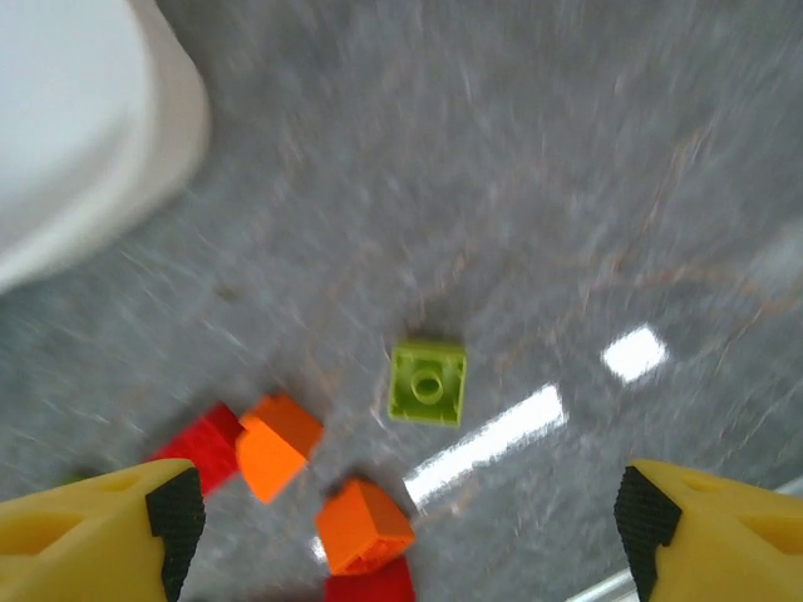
Q1. Would moving the gripper 5.2 cm in its pointing direction leave it still before the green brick seen at (428, 373)?
A1. yes

Q2. How far left/right must the TCP travel to sit in line with the green brick seen at (428, 373) in centimeters? Number only. Positive means left.
A2. -0.9

